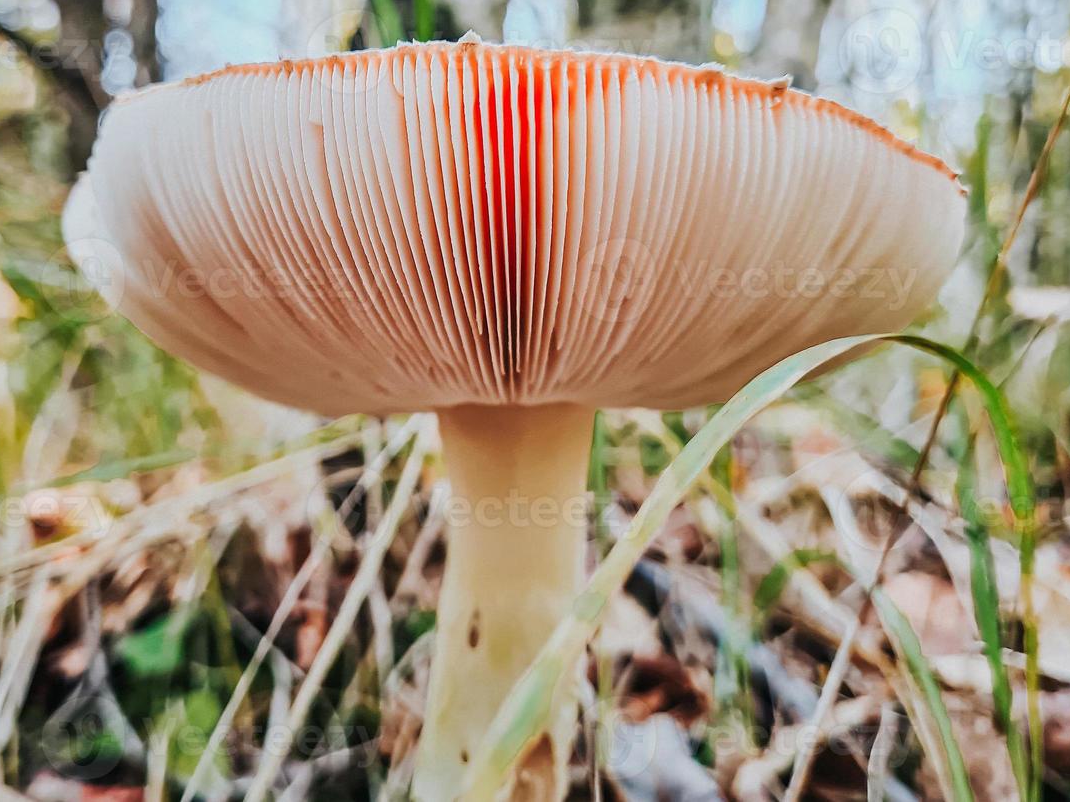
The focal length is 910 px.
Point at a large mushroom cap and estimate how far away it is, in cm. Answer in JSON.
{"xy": [506, 226], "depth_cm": 12.2}
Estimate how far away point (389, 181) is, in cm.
11.7
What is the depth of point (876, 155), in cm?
11.4
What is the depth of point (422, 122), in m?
0.111
